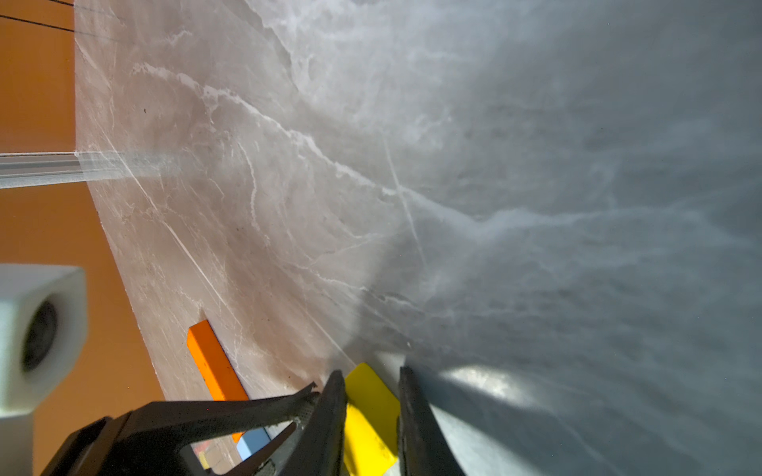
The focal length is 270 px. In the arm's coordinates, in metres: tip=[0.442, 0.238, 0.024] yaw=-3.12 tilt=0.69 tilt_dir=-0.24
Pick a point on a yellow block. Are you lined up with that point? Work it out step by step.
Yellow block: at (371, 402)
Going straight down, the gripper lands at: (389, 369)
Error right in the image ≈ -0.001 m
Error up in the image ≈ -0.009 m
Image right, in the arm's axes = (cos(yaw), sin(yaw)) = (cos(-3.12), sin(-3.12)) = (-1.000, -0.022)
Image up, in the arm's axes = (-sin(yaw), cos(yaw)) = (0.022, -1.000)
Move = error right × image right + error up × image up = -0.001 × (-1.000, -0.022) + (-0.009) × (0.022, -1.000) = (0.001, 0.009) m
New position = tip + move = (0.442, 0.238) + (0.001, 0.009) = (0.443, 0.247) m
Distance to move = √(0.001² + 0.009²) = 0.009 m
Lined up (within 0.02 m)? 0.009 < 0.02, so yes
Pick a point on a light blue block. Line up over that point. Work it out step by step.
Light blue block: at (255, 438)
Going straight down, the gripper lands at: (389, 369)
Error right in the image ≈ -0.108 m
Error up in the image ≈ -0.114 m
Image right, in the arm's axes = (cos(yaw), sin(yaw)) = (cos(-3.12), sin(-3.12)) = (-1.000, -0.022)
Image up, in the arm's axes = (-sin(yaw), cos(yaw)) = (0.022, -1.000)
Move = error right × image right + error up × image up = -0.108 × (-1.000, -0.022) + (-0.114) × (0.022, -1.000) = (0.105, 0.116) m
New position = tip + move = (0.442, 0.238) + (0.105, 0.116) = (0.547, 0.354) m
Distance to move = √(0.105² + 0.116²) = 0.156 m
Lined up already (within 0.02 m)? 0.156 ≥ 0.02, so no
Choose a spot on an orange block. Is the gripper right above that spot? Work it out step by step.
Orange block: at (223, 384)
Going straight down, the gripper lands at: (389, 369)
Error right in the image ≈ -0.145 m
Error up in the image ≈ -0.088 m
Image right, in the arm's axes = (cos(yaw), sin(yaw)) = (cos(-3.12), sin(-3.12)) = (-1.000, -0.022)
Image up, in the arm's axes = (-sin(yaw), cos(yaw)) = (0.022, -1.000)
Move = error right × image right + error up × image up = -0.145 × (-1.000, -0.022) + (-0.088) × (0.022, -1.000) = (0.143, 0.091) m
New position = tip + move = (0.442, 0.238) + (0.143, 0.091) = (0.585, 0.329) m
Distance to move = √(0.143² + 0.091²) = 0.169 m
Lined up (within 0.02 m)? 0.169 ≥ 0.02, so no
